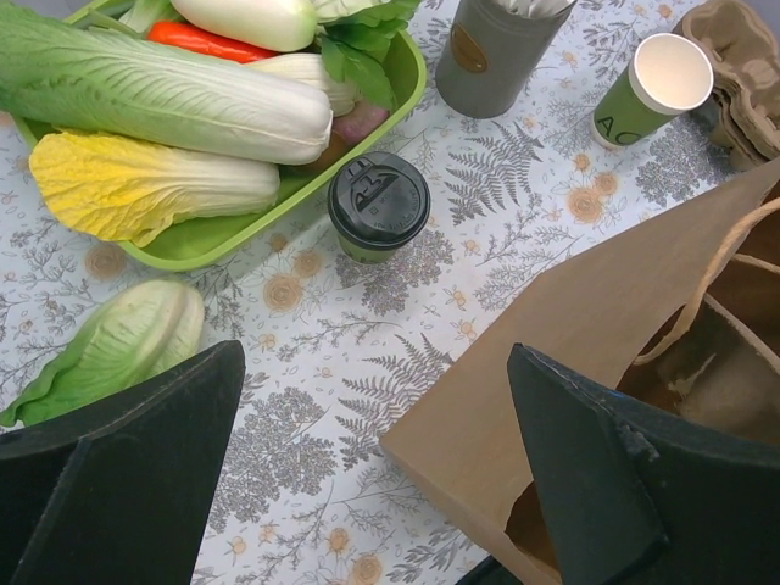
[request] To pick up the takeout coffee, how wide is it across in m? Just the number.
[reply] 0.089
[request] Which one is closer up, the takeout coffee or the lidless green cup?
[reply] takeout coffee
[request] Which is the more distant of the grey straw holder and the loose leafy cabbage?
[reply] grey straw holder
